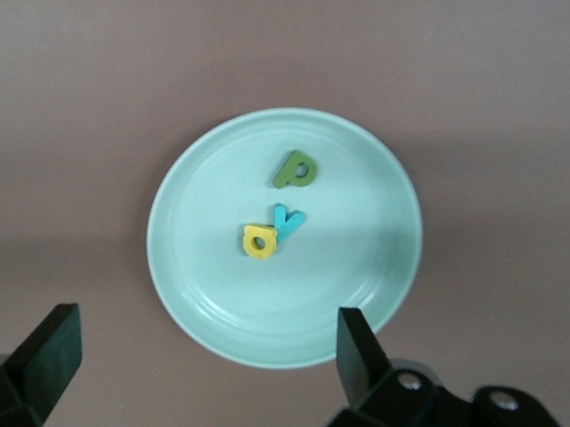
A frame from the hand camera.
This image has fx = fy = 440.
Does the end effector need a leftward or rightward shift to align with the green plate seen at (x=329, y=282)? right
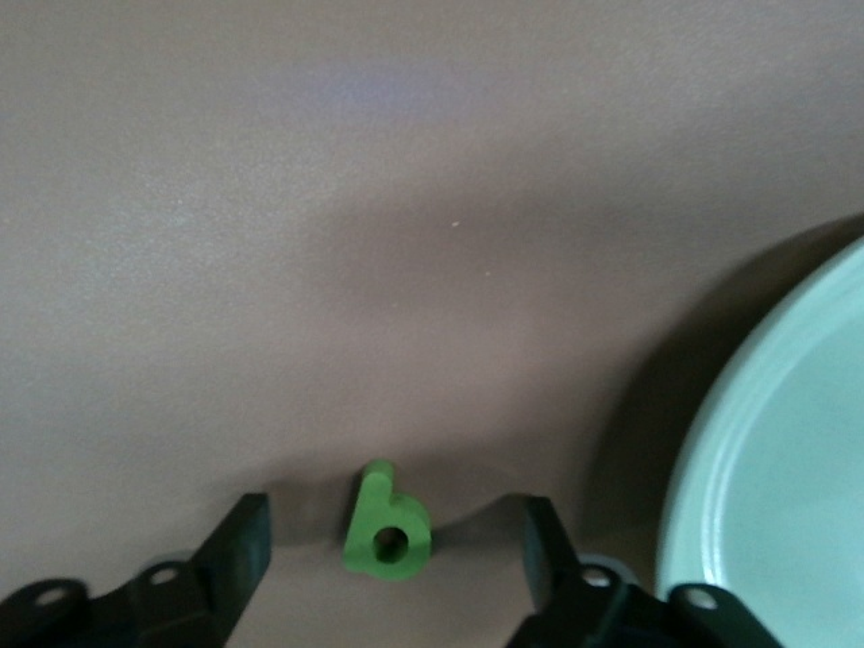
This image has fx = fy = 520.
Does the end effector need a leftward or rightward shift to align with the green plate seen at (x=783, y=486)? right
